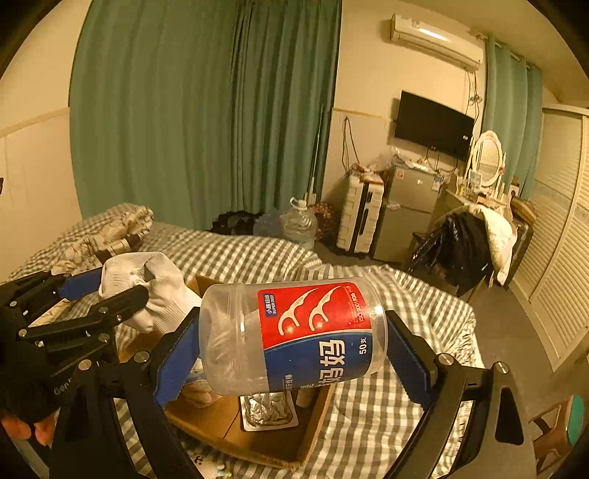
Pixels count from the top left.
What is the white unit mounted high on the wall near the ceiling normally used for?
Cooling or heating the room's air
How far off is the foil-topped tray @ (266, 411) from whoever took this picture? (Unit: cm) Leave out the unit.
23
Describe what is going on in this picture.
Black gripper arms hold a clear plastic container with a red and blue label above a bed with a checked cover. An open box on the bed holds a few items, including a foil-like packet. Behind it is a lived-in room with long curtains, a suitcase, a small fridge and a wall-mounted screen.
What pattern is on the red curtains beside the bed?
The curtains are green rather than red, and they look plain.
